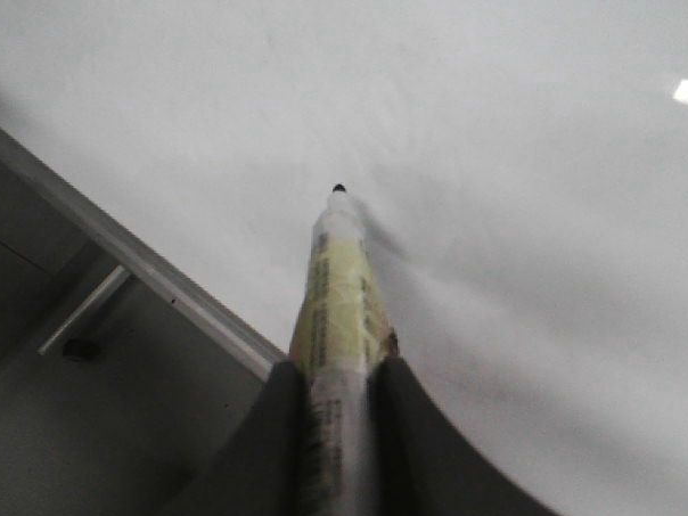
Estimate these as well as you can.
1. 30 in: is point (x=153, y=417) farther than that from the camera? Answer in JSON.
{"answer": true}
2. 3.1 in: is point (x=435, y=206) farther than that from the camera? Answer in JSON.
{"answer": true}
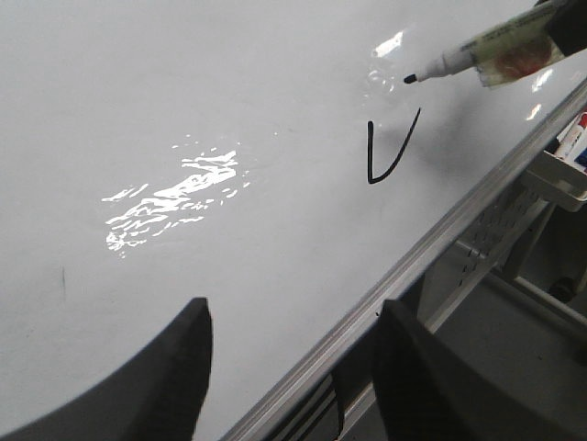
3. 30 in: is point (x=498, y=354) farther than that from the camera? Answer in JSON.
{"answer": true}
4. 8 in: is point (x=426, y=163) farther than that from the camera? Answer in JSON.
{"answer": true}
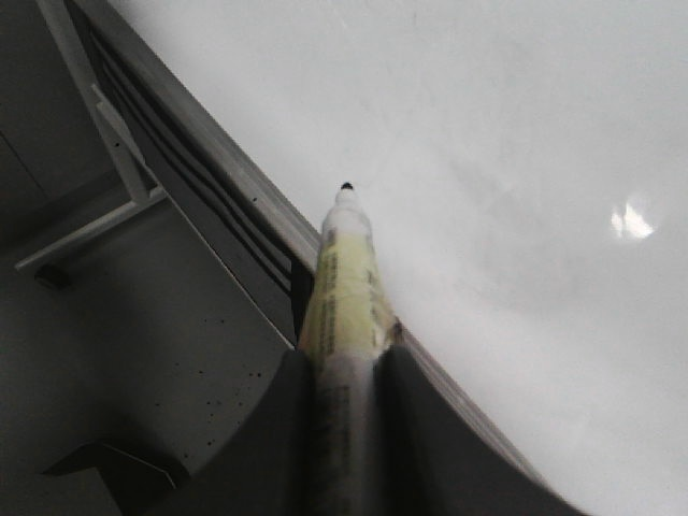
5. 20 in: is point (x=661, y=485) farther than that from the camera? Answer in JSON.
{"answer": false}
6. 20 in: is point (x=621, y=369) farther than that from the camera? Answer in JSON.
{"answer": false}
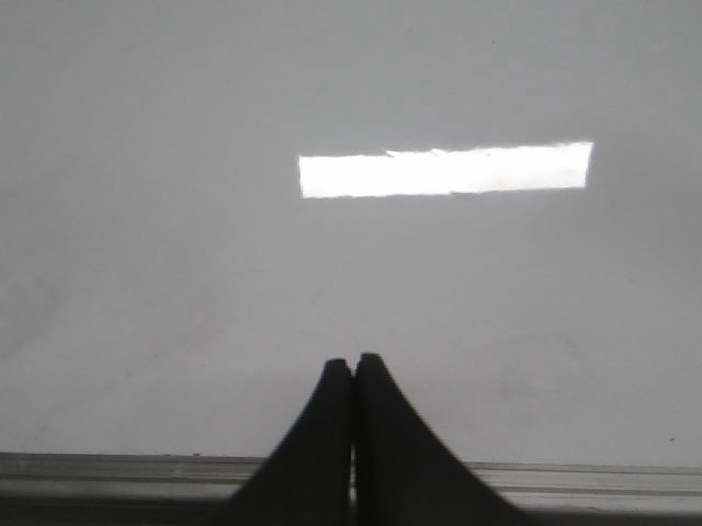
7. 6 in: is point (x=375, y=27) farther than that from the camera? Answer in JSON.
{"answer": true}
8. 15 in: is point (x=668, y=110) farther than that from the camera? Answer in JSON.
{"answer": false}
